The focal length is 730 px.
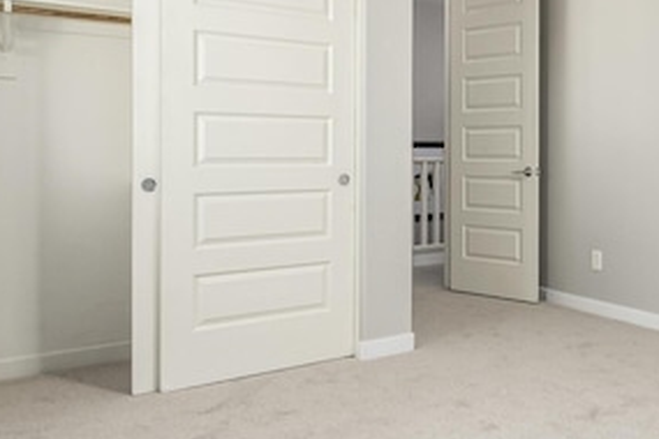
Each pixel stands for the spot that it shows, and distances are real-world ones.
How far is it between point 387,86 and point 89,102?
55.5 inches

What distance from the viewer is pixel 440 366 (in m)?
3.50

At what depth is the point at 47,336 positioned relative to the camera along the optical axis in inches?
150

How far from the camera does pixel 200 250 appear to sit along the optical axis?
3.39 meters

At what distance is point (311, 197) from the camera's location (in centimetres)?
359

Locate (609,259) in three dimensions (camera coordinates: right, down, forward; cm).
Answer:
(174, 26, 436)

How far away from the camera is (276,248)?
3.54 meters

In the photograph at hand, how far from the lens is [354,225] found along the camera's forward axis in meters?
3.68

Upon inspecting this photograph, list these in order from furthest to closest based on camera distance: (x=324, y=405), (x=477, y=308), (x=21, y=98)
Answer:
(x=477, y=308) > (x=21, y=98) > (x=324, y=405)

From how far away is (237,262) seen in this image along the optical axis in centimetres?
346

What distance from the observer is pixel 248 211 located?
3.46 m

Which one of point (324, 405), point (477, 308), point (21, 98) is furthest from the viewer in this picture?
point (477, 308)

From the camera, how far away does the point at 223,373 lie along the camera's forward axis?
346cm

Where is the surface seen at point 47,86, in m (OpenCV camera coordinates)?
(-1.26, -0.63, 3.68)

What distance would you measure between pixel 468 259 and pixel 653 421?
8.77ft

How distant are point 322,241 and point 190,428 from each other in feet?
3.54

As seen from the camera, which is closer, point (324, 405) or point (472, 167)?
point (324, 405)

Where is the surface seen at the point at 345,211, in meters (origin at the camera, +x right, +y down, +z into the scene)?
(0.10, -0.05, 3.66)

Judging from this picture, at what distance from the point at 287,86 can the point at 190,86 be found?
1.43ft

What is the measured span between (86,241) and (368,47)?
1.63 metres

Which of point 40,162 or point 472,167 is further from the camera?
point 472,167

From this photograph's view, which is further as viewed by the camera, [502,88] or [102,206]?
[502,88]

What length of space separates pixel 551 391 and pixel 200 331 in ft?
5.02
